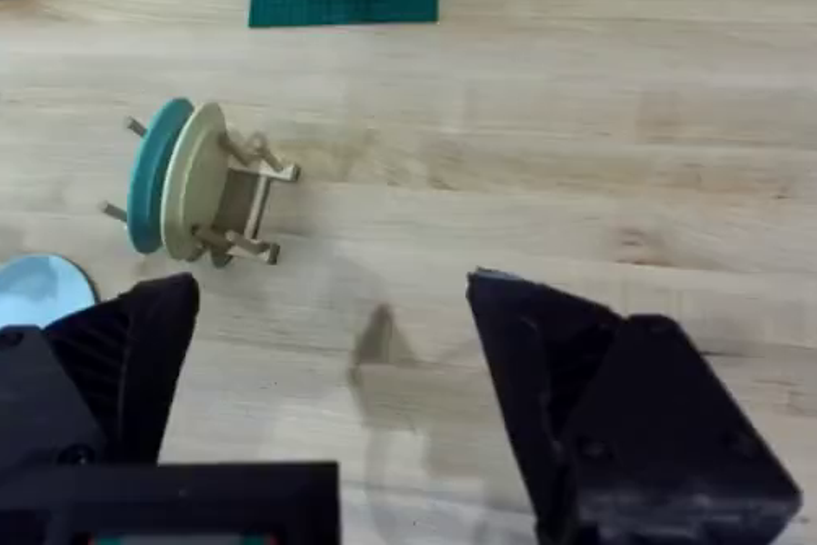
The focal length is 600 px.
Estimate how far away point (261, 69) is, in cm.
50.9
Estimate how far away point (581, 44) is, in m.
0.463
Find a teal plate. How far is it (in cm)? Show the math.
Pixel: (171, 116)
Edges: (137, 250), (171, 101)
Size in the image = √((171 - 137)² + (250 - 101)²) = 153 px
Actual size ≈ 10.4 cm
Depth = focal length · actual size / size in the image = 600 · 10.4 / 153 = 40.8 cm
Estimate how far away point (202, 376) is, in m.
0.466
